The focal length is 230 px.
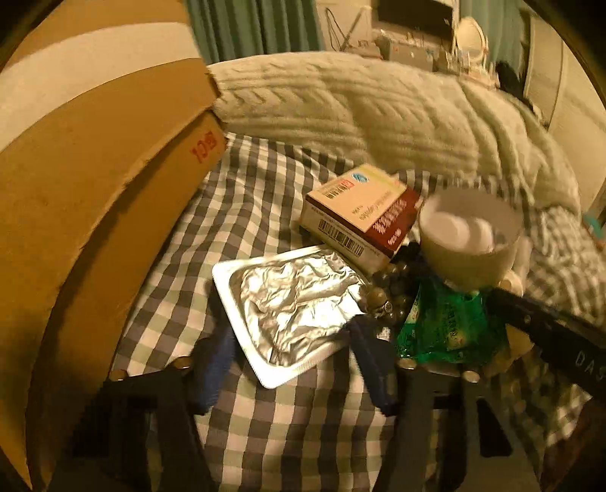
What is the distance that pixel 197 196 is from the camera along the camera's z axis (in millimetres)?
175

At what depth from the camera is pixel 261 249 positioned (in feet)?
0.510

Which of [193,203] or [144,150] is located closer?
[144,150]

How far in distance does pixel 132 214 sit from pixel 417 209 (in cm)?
19.3

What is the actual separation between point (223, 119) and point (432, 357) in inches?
10.81

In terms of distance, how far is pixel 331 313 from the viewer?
0.123 meters

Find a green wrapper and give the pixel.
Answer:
[447,325]

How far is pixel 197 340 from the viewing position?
9.4 cm

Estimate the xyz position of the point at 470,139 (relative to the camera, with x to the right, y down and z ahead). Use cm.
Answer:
(19.8, -13.3, 18.3)

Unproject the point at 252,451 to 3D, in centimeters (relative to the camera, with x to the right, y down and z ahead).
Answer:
(-1.9, 8.4, 7.3)

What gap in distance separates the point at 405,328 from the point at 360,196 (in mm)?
101

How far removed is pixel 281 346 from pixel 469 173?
258 mm

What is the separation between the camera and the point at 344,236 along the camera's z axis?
156 millimetres

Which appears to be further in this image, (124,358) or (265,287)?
(265,287)

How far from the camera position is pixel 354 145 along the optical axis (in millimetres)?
212

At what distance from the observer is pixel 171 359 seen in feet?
0.275

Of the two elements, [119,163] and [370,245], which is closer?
[119,163]

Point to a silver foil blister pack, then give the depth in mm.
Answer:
(291,306), 118 mm

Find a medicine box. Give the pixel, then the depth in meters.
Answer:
(360, 212), 0.156 meters

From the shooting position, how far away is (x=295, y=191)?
200 mm

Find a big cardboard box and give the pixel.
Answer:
(87, 181)
